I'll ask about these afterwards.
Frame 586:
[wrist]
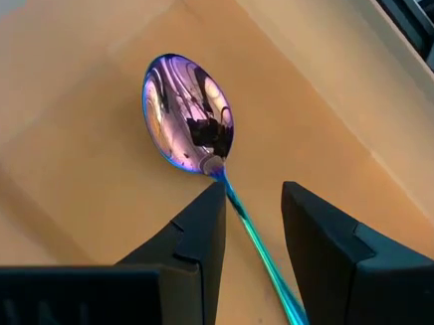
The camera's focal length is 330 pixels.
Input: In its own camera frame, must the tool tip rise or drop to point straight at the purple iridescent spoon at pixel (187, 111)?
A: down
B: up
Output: B
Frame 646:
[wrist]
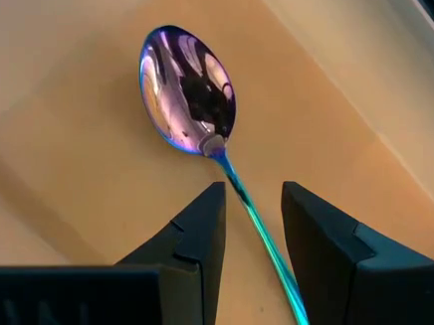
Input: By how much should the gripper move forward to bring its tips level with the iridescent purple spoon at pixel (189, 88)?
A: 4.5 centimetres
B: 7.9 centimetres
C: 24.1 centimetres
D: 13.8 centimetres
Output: A
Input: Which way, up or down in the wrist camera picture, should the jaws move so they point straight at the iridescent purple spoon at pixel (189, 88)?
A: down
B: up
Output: B
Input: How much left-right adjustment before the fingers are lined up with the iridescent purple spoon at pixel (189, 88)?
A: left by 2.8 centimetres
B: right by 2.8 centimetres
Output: A
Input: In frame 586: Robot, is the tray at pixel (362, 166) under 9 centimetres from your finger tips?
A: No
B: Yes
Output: A
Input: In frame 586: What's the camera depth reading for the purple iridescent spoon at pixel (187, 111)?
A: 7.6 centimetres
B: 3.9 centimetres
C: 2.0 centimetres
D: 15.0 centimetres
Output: D
